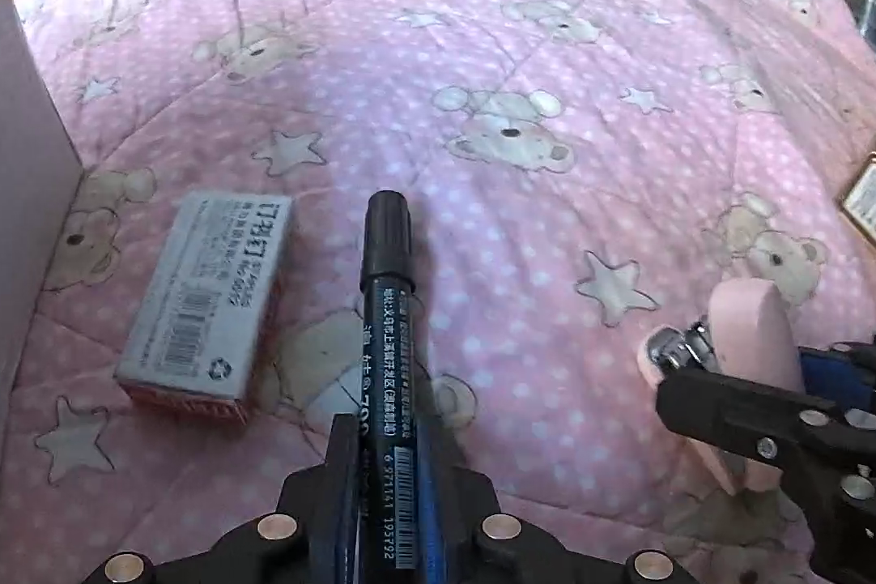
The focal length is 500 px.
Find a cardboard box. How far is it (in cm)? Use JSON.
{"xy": [193, 339], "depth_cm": 12.4}
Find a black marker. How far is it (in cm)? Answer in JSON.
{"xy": [387, 435], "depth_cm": 11.5}
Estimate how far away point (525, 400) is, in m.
0.133
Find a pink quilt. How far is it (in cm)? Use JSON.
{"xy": [580, 109], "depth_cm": 20.4}
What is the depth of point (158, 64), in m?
0.222
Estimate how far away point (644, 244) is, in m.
0.164
